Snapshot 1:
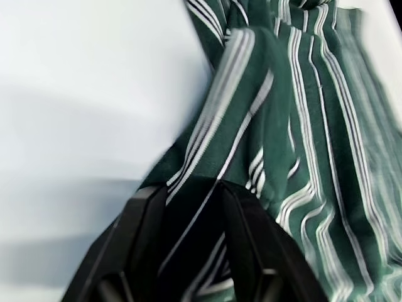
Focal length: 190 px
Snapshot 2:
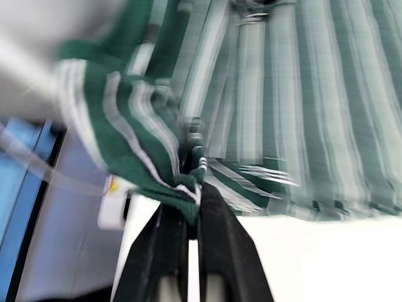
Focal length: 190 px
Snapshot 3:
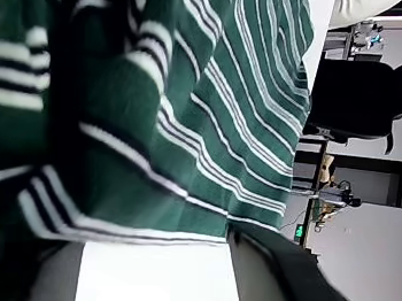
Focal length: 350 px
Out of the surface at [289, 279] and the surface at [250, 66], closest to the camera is the surface at [289, 279].
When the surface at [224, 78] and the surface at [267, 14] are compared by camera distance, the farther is the surface at [267, 14].
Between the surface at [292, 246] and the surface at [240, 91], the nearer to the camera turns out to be the surface at [292, 246].
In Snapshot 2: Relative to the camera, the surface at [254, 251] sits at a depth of 61 mm.
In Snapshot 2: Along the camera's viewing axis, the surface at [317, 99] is 179 mm out.
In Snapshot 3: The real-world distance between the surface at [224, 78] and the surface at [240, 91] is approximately 25 mm.
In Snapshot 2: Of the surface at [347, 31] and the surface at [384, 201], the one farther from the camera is the surface at [347, 31].
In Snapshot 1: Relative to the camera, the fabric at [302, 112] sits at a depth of 153 mm.
